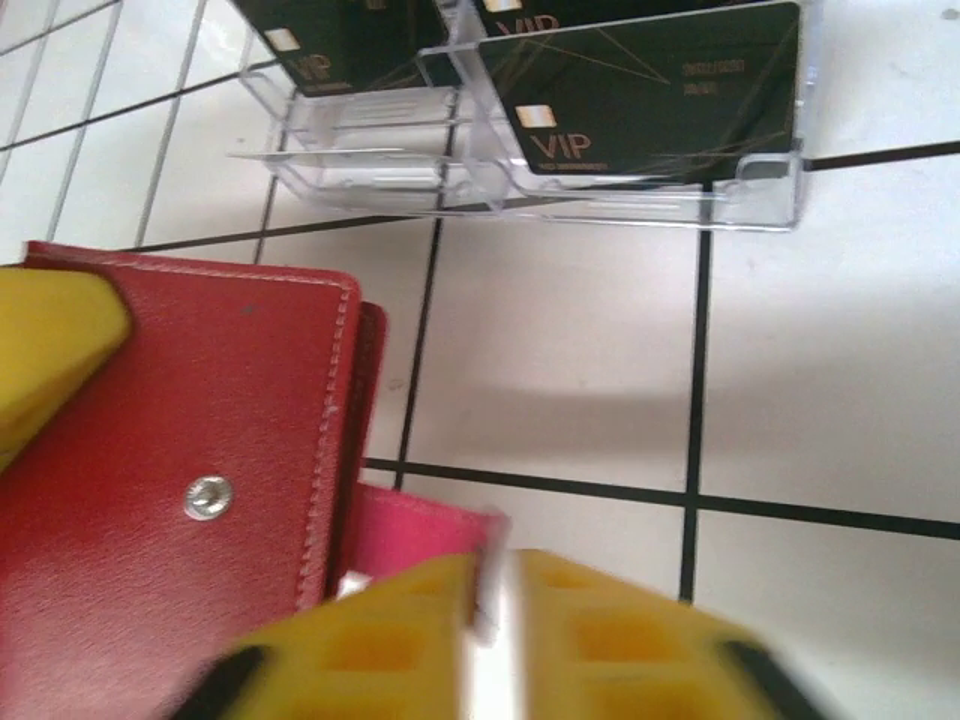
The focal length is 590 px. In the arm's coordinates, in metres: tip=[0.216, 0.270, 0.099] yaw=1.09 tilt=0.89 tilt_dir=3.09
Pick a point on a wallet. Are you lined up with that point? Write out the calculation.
Wallet: at (188, 509)
Where the gripper would land if it went straight down: (637, 573)
Offset right in the image ≈ -0.067 m
Offset up in the image ≈ 0.014 m
Image right, in the arm's axes = (cos(yaw), sin(yaw)) = (cos(1.09), sin(1.09)) = (0.462, 0.887)
Image up, in the arm's axes = (-sin(yaw), cos(yaw)) = (-0.887, 0.462)
Move = offset right × image right + offset up × image up = -0.067 × (0.462, 0.887) + 0.014 × (-0.887, 0.462) = (-0.043, -0.053) m
Target = tip + move = (0.216, 0.270) + (-0.043, -0.053) = (0.173, 0.217) m
Length of the move = √((-0.043)² + (-0.053)²) = 0.068 m
Lined up (within 0.02 m)? 0.068 ≥ 0.02, so no
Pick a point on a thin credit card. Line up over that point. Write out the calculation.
Thin credit card: at (675, 96)
Where the gripper would land if it went straight down: (637, 573)
Offset right in the image ≈ 0.033 m
Offset up in the image ≈ 0.123 m
Image right, in the arm's axes = (cos(yaw), sin(yaw)) = (cos(1.09), sin(1.09)) = (0.462, 0.887)
Image up, in the arm's axes = (-sin(yaw), cos(yaw)) = (-0.887, 0.462)
Move = offset right × image right + offset up × image up = 0.033 × (0.462, 0.887) + 0.123 × (-0.887, 0.462) = (-0.094, 0.086) m
Target = tip + move = (0.216, 0.270) + (-0.094, 0.086) = (0.122, 0.356) m
Length of the move = √((-0.094)² + 0.086²) = 0.127 m
Lined up before moving (within 0.02 m)? 0.127 ≥ 0.02, so no
